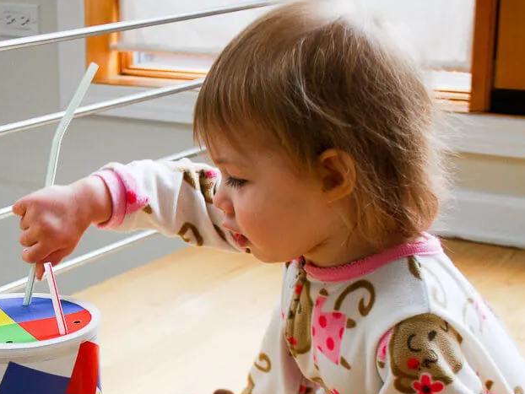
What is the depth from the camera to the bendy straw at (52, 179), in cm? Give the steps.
Edges: (93, 61), (24, 304)
True span across the line of sight ≈ 23.2 cm
Span in pixels = sqrt((93 - 24)^2 + (304 - 61)^2) = 253 px
Focal length ≈ 1010 px
Depth = focal length * true span / span in pixels = 1010 * 23.2 / 253 = 92.6 cm
